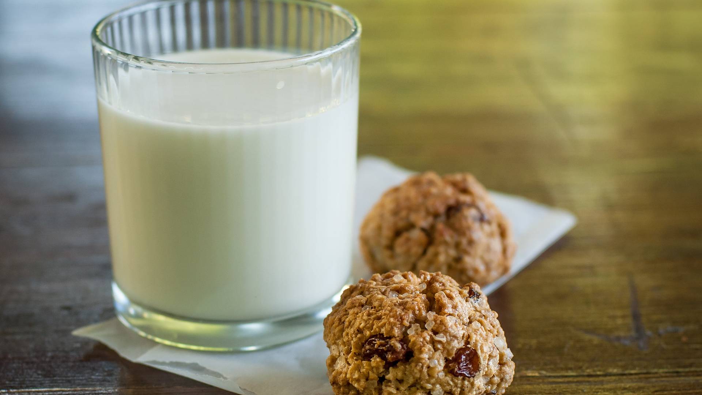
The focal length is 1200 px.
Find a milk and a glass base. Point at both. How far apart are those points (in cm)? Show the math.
Milk: pixel (229, 192), depth ≈ 34.5 cm
Glass base: pixel (219, 328), depth ≈ 36.3 cm
Gap across the image ≈ 4.1 cm
Depth gap = 36.3 − 34.5 = 1.8 cm
Straight-line distance = √(gap across the image² + depth gap²) = √(4.1² + 1.8²) = 4.5 cm
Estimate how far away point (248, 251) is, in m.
0.354
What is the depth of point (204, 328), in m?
0.364
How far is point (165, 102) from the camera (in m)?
0.340
